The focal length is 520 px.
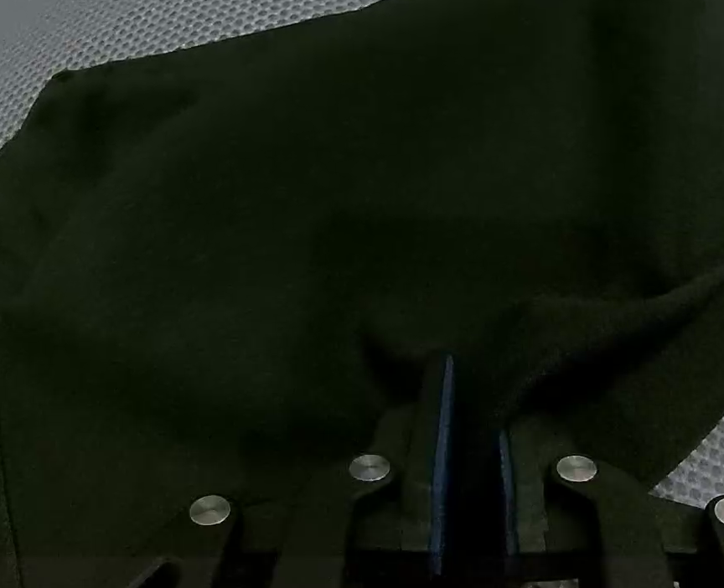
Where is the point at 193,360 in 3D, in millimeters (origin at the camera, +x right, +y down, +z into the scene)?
(-46, 18, 135)

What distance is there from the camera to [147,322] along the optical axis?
0.14 m

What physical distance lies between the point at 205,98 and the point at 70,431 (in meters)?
0.12

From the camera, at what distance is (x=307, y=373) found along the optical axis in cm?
13.5

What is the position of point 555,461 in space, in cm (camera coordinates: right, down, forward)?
(3.1, 2.9, 8.0)

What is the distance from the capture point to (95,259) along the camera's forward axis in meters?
0.14

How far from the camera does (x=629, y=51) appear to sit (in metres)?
0.16

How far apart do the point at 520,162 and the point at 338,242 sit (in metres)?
0.06

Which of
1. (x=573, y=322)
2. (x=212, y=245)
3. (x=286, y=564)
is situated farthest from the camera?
(x=212, y=245)

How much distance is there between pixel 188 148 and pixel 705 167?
0.585 ft

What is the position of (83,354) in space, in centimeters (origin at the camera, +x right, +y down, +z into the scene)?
(-8.2, 1.9, 13.5)

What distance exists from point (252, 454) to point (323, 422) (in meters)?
0.02

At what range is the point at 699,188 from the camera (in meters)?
0.15

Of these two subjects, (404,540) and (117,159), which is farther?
(117,159)

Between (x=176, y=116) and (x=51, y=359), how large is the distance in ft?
0.29

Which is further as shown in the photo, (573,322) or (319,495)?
(573,322)

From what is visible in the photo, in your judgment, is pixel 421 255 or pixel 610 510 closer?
pixel 610 510

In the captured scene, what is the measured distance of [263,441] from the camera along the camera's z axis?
13.0cm

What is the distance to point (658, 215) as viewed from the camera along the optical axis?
5.68 inches

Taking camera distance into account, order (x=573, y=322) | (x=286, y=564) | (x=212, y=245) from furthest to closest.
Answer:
1. (x=212, y=245)
2. (x=573, y=322)
3. (x=286, y=564)

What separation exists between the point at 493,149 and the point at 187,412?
4.80 inches

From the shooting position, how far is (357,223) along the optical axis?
152mm

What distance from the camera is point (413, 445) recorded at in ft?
0.29
